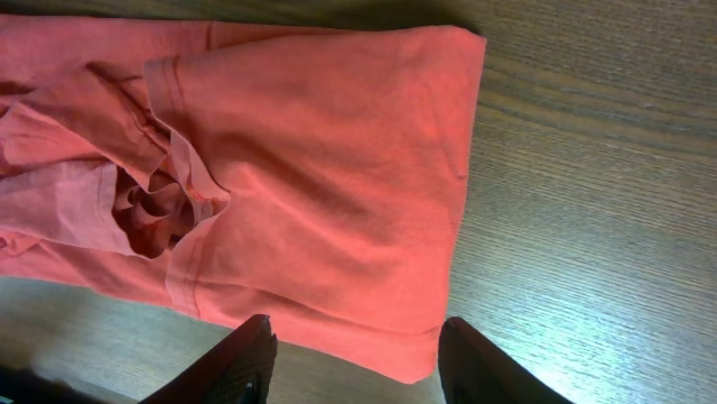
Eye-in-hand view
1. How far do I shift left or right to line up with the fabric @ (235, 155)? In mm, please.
Left by 69 millimetres
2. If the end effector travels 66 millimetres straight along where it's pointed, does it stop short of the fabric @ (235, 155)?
Yes
